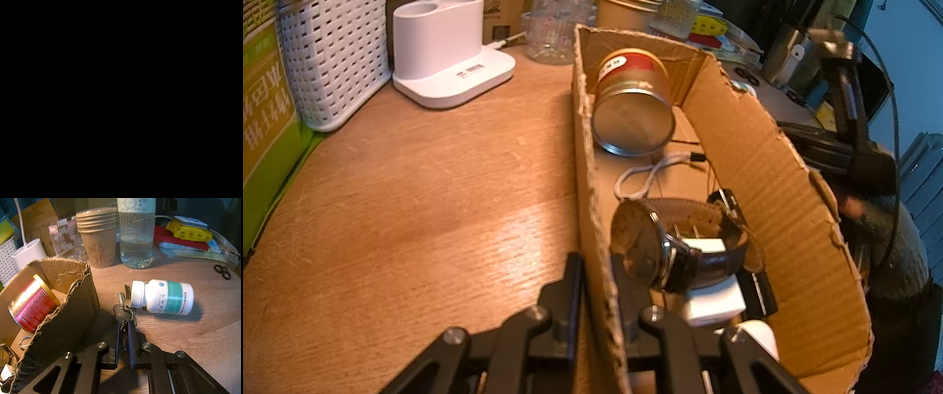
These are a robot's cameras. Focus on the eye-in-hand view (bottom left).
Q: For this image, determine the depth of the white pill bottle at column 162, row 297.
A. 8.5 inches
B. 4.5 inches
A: B.
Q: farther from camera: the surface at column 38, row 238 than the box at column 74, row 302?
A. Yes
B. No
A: A.
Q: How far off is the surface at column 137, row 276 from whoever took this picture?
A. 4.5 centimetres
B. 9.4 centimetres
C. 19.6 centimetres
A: C.
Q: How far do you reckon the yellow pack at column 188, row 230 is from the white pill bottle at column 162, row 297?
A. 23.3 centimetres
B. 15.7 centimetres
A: A.
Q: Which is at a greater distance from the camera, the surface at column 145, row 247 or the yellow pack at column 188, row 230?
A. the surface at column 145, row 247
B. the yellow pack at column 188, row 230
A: B.
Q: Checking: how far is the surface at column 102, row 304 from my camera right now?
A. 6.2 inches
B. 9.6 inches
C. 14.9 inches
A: A.
